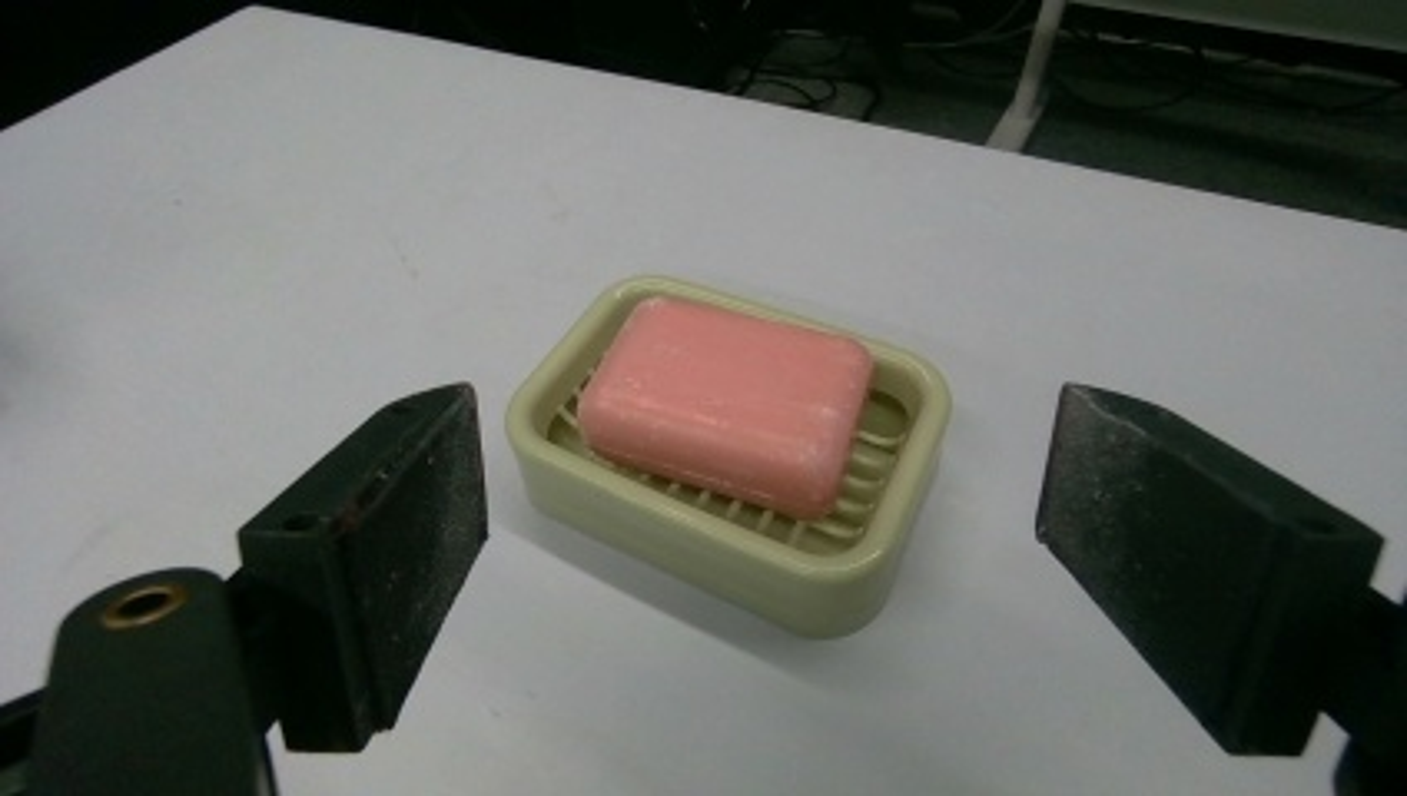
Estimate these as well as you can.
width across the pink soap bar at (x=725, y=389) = 74 millimetres
